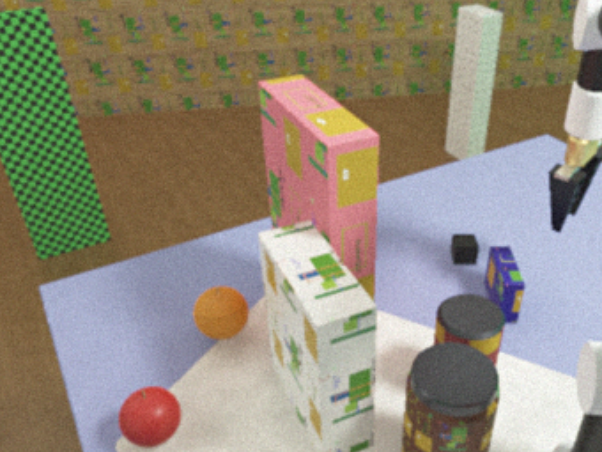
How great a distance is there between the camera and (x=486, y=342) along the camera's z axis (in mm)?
610

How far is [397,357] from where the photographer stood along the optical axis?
0.736 meters

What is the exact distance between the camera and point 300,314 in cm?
54.8

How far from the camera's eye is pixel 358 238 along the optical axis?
0.625 metres

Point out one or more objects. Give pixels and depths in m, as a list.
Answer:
- jar (448,417): 0.516 m
- box (321,339): 0.517 m

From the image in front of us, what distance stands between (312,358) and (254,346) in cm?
23.5

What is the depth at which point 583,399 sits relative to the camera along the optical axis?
0.486 metres

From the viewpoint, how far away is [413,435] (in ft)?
1.822

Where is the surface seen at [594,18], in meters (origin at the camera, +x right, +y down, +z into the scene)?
(0.288, -0.204, 0.578)

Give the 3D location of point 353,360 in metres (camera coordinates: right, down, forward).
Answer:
(0.048, 0.124, 0.547)

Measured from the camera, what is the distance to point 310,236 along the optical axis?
619 millimetres

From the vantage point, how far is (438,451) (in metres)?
0.539
